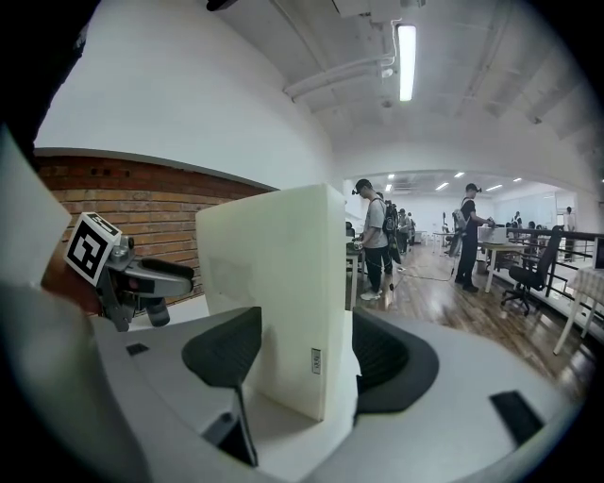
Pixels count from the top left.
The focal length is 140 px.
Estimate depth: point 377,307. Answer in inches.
The camera is 64.7 in from point 377,307.
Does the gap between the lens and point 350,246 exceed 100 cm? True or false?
True.
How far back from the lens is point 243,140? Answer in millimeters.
919 mm from the camera.
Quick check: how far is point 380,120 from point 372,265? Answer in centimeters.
Just about 300.1 cm.
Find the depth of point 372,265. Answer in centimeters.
The depth is 181.5 cm.
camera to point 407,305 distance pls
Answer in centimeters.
About 157.9 cm.
